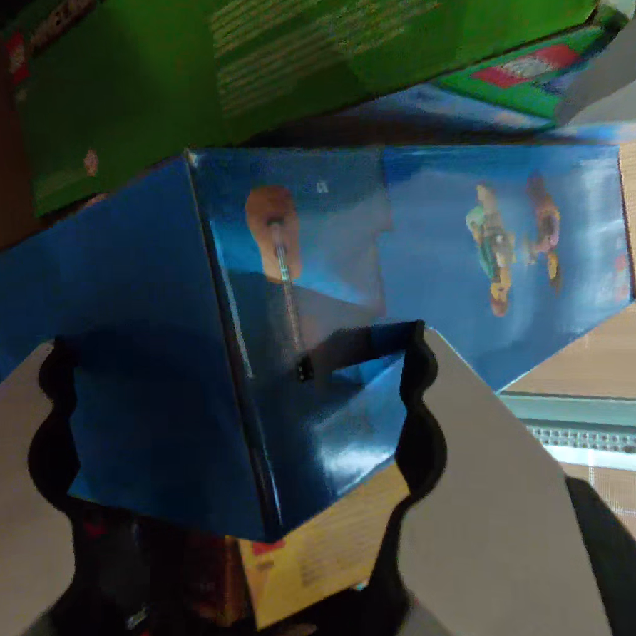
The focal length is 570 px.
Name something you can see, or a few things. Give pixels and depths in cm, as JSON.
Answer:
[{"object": "blue box", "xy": [145, 373], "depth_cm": 12.1}]

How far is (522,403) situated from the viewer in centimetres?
51.7

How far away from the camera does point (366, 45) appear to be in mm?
157

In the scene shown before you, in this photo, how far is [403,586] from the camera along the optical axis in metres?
0.070

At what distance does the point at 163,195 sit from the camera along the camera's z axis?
0.346 ft

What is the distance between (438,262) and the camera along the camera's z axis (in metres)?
0.161

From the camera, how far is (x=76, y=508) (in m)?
0.181

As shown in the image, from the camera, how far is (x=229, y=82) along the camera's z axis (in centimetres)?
18.8

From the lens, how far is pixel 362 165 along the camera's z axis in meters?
0.138
